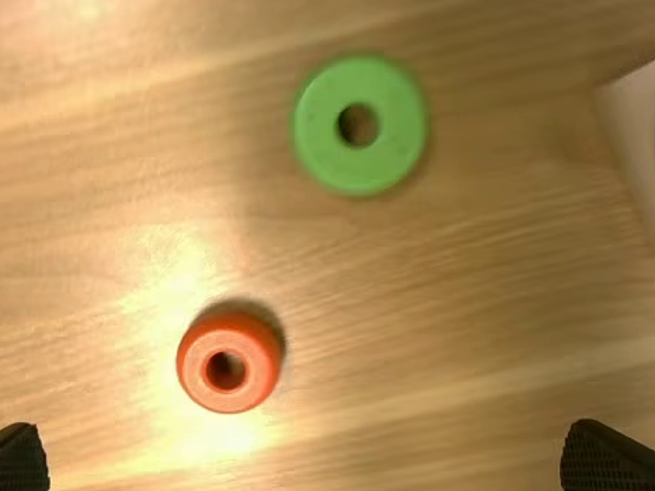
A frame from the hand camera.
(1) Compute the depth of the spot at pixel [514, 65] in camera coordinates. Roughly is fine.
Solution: Approx. 225 mm.
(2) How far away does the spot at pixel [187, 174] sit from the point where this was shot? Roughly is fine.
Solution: Approx. 225 mm.
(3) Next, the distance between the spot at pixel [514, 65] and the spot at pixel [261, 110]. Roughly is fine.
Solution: Approx. 103 mm.
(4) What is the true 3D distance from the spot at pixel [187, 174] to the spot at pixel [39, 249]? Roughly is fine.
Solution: Approx. 71 mm.
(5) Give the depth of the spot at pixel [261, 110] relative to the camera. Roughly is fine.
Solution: Approx. 222 mm.
